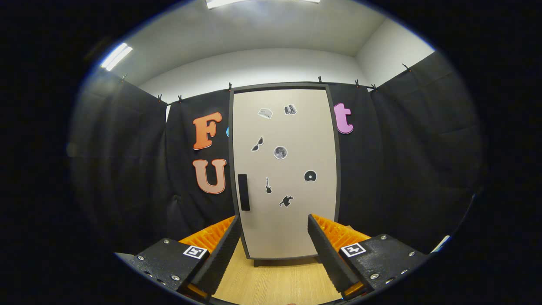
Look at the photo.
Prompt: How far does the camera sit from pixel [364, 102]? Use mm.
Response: 1006

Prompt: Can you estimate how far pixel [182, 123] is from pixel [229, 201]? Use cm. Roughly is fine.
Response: 87

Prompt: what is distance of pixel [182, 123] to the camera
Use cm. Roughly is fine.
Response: 107

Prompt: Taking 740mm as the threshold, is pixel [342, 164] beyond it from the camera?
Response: Yes

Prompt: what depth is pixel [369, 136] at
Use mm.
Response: 976

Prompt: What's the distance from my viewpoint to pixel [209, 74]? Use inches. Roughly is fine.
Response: 49

